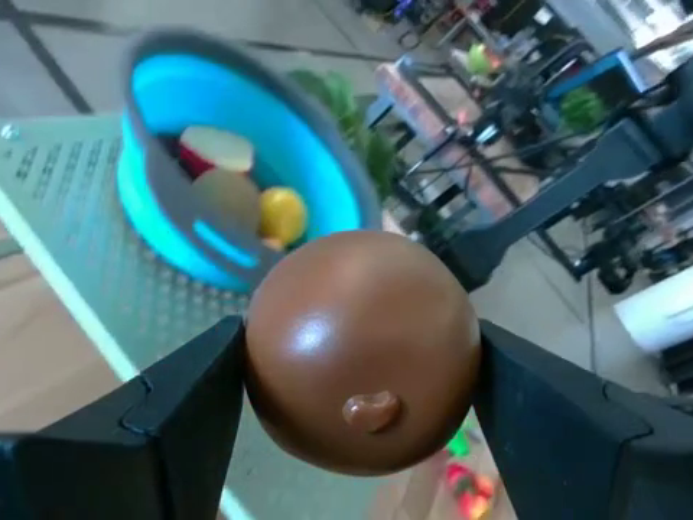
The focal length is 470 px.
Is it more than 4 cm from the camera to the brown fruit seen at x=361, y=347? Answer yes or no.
yes
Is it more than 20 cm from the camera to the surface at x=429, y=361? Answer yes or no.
no
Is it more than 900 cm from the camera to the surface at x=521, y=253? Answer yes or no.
no
